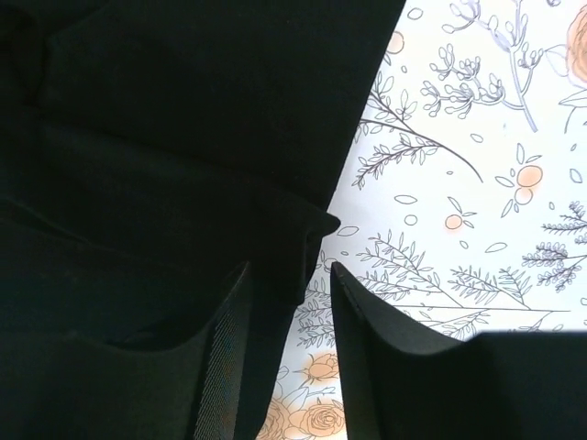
In the actual world, point (454, 66) is how far from point (116, 30)?
A. 2 centimeters
B. 14 centimeters
C. 7 centimeters
D. 3 centimeters
-> B
Hey, which is nearer the camera, point (457, 95) or point (375, 339)?
A. point (457, 95)
B. point (375, 339)
-> B
Point (474, 320) is how far from the camera?
A. 40 centimeters
B. 20 centimeters
-> B
what is the distance from camera to point (454, 66) minus the distance to point (116, 30)
A. 1 centimeter
B. 2 centimeters
C. 4 centimeters
-> B
how far away is point (432, 94) from point (318, 166)
A. 6 centimeters
B. 12 centimeters
-> A
